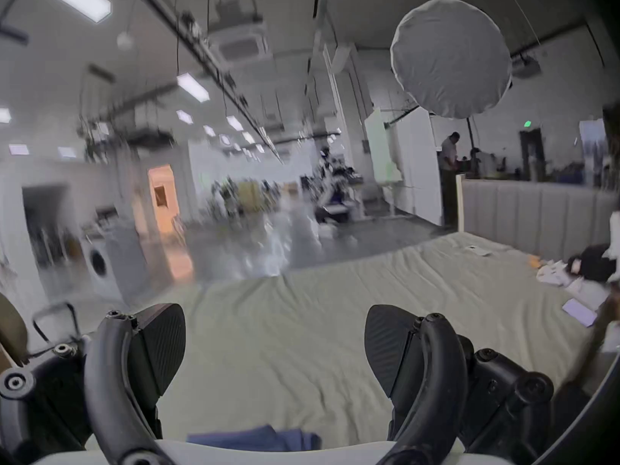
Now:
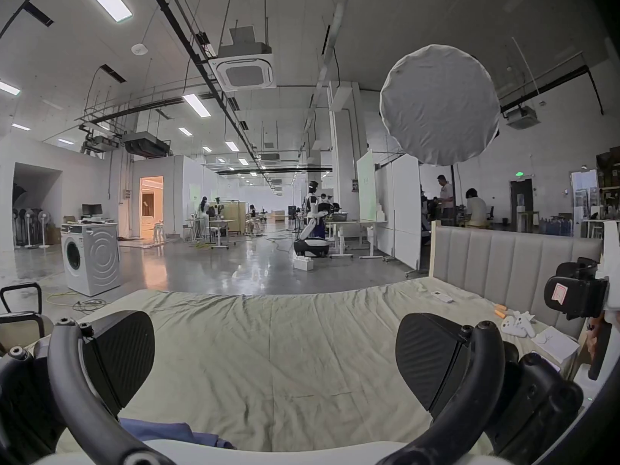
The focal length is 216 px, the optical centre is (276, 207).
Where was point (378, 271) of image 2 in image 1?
[402, 231]
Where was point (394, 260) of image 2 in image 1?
[417, 219]
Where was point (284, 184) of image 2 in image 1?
[292, 154]
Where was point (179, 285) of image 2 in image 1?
[206, 272]
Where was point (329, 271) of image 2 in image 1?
[353, 236]
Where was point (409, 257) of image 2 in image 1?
[431, 213]
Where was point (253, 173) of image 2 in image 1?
[260, 147]
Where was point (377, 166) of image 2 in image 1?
[386, 124]
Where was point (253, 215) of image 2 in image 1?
[267, 189]
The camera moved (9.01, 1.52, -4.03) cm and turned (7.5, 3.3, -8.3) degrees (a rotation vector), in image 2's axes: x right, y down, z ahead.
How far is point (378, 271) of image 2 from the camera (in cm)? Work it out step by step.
Same point in image 1: (402, 231)
Lens distortion: too large to triangulate
Depth by eye ≈ 301.5 cm
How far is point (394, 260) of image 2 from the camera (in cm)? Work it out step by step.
Same point in image 1: (417, 219)
Lens distortion: too large to triangulate
Depth by eye ≈ 354.3 cm
